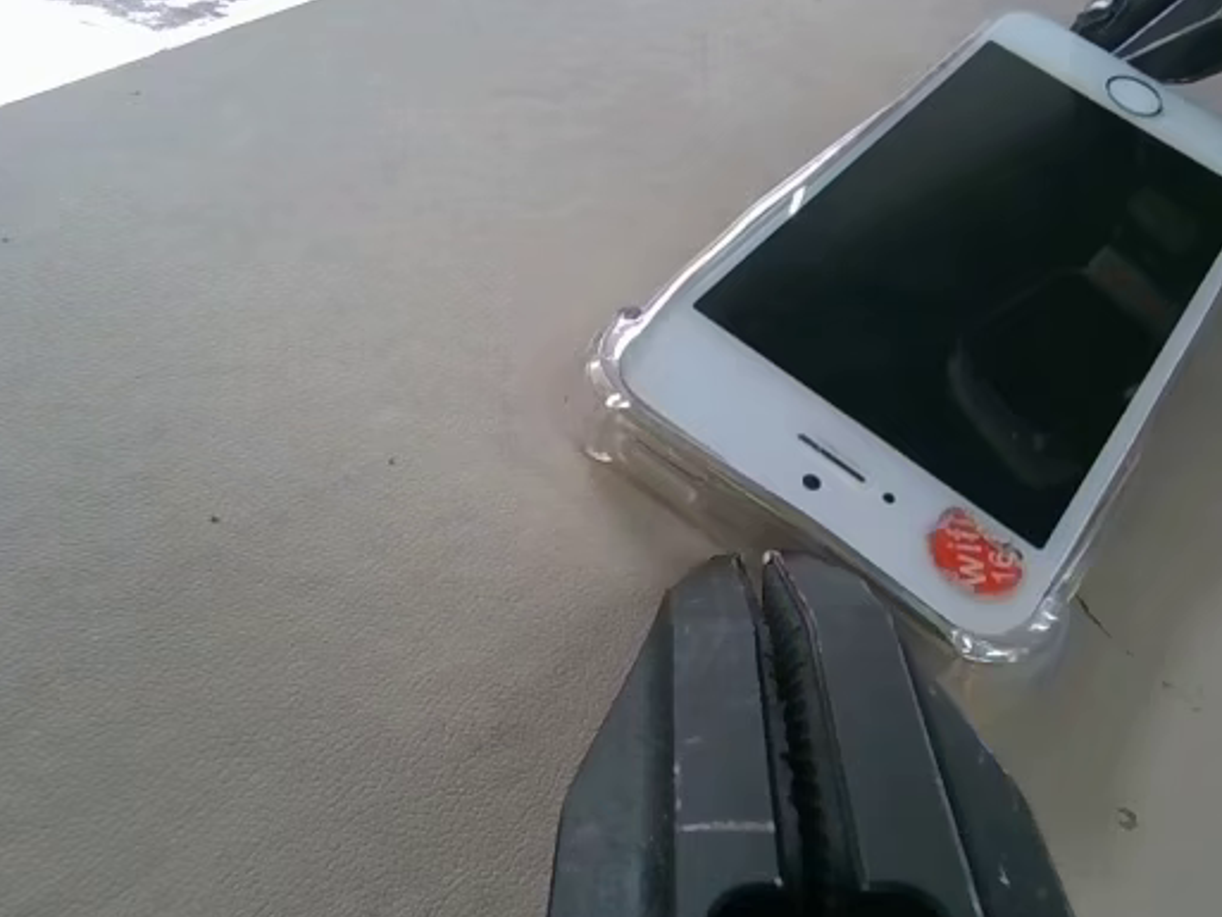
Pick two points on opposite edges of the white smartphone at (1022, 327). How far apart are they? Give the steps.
Physical size ~ 5.7 cm
Edges: (799, 172), (1147, 414)
Apparent size = sqrt((1147 - 799)**2 + (414 - 172)**2) = 424 px
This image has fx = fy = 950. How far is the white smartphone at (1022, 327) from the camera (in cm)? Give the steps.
Distance from the camera = focal length * physical size / apparent size = 950 * 5.7 / 424 = 12.8 cm
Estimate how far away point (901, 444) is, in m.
0.113
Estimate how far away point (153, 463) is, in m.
0.098
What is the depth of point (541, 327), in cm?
12.1
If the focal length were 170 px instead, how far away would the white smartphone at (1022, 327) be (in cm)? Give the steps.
Distance from the camera = focal length * physical size / apparent size = 170 * 5.7 / 424 = 2.3 cm
